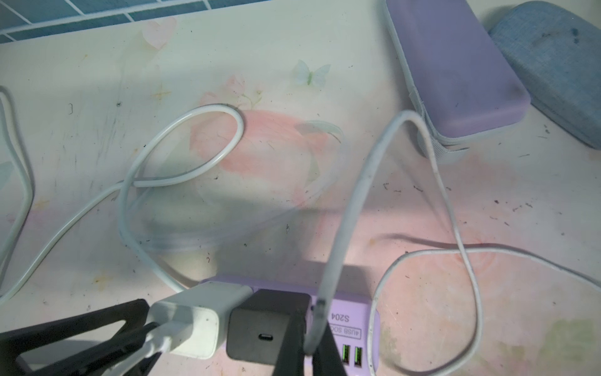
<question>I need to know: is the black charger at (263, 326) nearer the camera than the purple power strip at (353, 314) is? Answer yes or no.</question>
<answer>yes</answer>
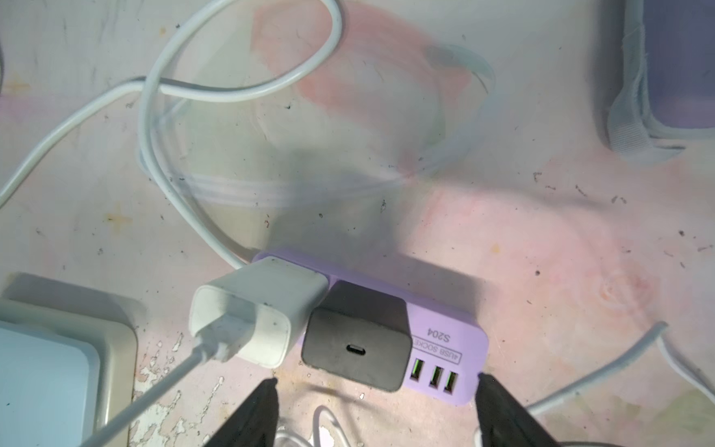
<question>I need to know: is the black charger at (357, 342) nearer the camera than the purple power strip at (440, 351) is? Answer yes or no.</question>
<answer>yes</answer>
